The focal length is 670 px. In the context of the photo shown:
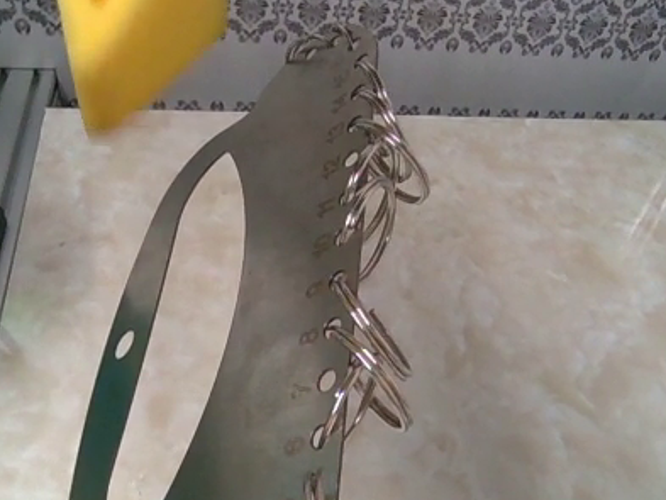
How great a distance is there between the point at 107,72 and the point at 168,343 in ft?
1.158

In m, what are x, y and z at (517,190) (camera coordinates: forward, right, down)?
(0.597, 0.162, -0.051)

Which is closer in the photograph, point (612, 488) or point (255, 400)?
point (255, 400)

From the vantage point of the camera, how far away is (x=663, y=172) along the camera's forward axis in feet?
2.142

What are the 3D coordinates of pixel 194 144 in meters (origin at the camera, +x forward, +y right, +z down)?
(0.581, -0.120, -0.090)

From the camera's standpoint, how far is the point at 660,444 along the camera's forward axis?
0.408 metres

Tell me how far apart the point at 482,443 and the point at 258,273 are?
0.298 m

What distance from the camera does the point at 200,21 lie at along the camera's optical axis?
96 millimetres

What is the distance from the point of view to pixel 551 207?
22.98 inches

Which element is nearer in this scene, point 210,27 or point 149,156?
point 210,27

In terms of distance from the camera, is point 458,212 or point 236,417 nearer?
point 236,417

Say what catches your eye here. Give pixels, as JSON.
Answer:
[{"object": "grey keyring", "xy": [377, 336]}]

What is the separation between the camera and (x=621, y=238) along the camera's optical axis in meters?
0.563

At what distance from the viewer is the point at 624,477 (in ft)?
1.270

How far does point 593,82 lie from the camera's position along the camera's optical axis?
771 mm

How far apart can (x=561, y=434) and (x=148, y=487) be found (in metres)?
0.246

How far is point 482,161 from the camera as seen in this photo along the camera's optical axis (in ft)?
2.043

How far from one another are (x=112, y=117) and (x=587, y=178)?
23.76 inches
